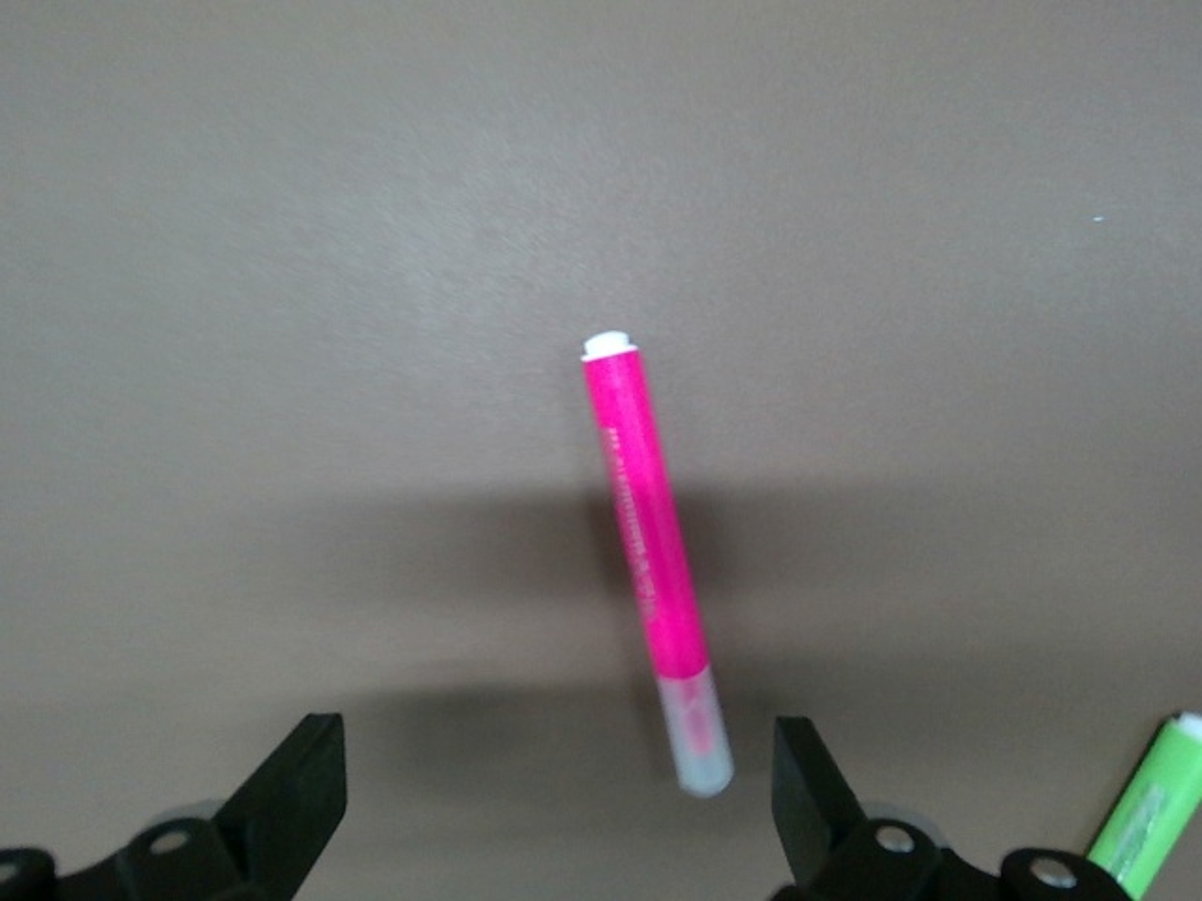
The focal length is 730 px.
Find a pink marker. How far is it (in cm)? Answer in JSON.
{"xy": [648, 526], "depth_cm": 19.7}
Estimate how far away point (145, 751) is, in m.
0.203
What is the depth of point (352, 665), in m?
0.205
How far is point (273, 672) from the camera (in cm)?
20.3
